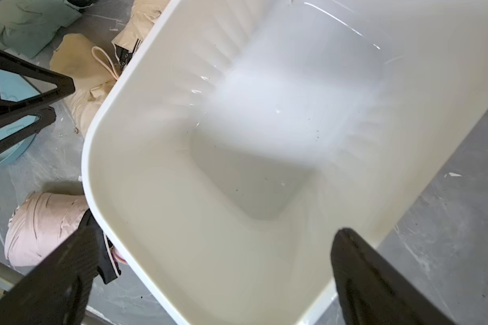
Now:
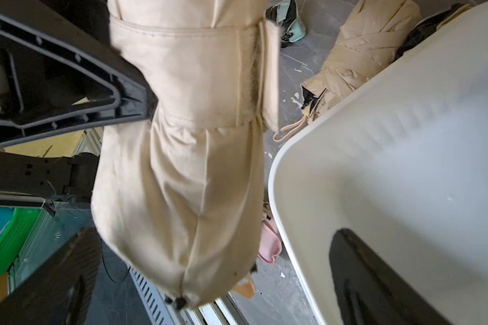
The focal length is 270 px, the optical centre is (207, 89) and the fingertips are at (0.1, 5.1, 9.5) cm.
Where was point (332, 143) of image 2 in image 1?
[159, 97]
